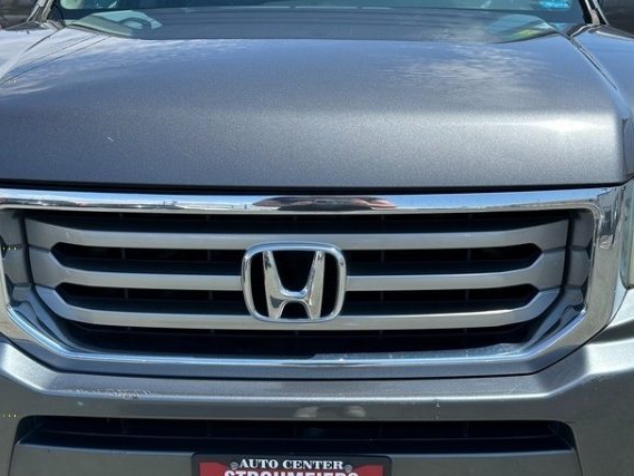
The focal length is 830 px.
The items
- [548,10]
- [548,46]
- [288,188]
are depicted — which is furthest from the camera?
[548,10]

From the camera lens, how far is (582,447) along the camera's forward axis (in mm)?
1617

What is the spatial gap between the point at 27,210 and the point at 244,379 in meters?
0.53

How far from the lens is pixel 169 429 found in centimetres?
165

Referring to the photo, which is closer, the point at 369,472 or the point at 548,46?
the point at 369,472

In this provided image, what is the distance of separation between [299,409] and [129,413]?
1.06ft

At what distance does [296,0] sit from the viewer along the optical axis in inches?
105

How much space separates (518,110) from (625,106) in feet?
0.83

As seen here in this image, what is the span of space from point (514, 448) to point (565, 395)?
15 cm

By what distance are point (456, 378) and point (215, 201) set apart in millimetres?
572

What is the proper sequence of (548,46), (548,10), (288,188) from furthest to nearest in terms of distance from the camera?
(548,10) → (548,46) → (288,188)

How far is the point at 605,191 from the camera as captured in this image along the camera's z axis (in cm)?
159

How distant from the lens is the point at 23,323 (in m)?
1.64

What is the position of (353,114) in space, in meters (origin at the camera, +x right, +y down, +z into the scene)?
(0.07, -0.24, 1.60)

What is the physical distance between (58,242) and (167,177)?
27cm

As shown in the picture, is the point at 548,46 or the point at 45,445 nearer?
the point at 45,445

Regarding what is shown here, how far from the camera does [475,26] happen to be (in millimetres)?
2303

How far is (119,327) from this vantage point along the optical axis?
1663 millimetres

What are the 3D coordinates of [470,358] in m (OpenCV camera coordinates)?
(0.30, 0.24, 1.62)

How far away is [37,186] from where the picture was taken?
1.59m

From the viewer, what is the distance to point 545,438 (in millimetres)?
1638

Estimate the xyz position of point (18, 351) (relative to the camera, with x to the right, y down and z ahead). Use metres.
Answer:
(-0.59, 0.22, 1.63)
